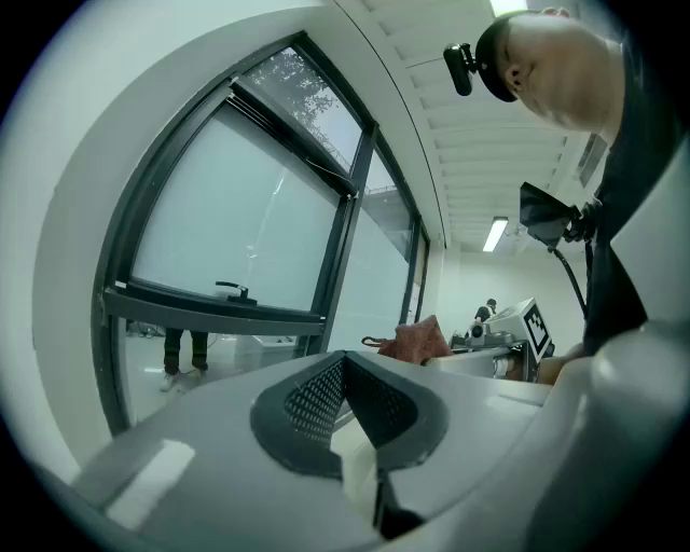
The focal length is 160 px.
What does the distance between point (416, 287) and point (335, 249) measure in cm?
223.2

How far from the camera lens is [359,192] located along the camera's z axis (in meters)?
1.029

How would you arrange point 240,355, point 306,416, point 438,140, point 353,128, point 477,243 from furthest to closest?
point 477,243 → point 438,140 → point 353,128 → point 240,355 → point 306,416

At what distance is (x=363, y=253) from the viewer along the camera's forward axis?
4.273 feet

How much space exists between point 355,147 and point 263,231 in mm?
1051

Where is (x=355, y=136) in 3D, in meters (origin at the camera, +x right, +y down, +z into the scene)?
(0.085, -1.133, 1.104)

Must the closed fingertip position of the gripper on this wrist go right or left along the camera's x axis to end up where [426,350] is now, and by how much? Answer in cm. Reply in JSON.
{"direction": "right", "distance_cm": 7.8}

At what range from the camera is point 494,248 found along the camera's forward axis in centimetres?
231.4

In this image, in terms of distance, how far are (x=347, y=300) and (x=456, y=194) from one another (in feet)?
7.006

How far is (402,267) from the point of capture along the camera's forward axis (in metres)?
2.095

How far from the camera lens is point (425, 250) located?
10.018ft

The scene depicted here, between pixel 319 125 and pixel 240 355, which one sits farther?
pixel 319 125

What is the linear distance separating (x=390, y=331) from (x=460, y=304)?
6.704 ft

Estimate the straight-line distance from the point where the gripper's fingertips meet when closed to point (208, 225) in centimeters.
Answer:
66.6

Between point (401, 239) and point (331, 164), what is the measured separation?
1466 millimetres

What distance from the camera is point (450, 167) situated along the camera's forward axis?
1516 millimetres

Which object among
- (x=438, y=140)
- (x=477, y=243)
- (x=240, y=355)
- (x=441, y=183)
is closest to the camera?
(x=240, y=355)

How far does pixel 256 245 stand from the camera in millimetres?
636

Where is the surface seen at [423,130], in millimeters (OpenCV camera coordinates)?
(744, -1362, 1163)

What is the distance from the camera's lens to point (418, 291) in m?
2.838

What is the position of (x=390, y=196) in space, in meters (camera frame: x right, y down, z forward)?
(0.505, -0.849, 1.658)

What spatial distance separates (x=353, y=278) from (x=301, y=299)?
1.549 ft

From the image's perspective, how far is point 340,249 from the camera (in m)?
0.936

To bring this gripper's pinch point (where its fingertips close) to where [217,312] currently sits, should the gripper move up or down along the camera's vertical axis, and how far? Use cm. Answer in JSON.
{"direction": "down", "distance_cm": 8.1}

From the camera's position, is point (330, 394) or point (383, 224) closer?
point (330, 394)

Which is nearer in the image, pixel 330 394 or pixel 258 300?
pixel 330 394

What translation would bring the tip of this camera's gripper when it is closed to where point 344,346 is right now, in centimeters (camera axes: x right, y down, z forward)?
(-1.1, 50.9, 108.0)
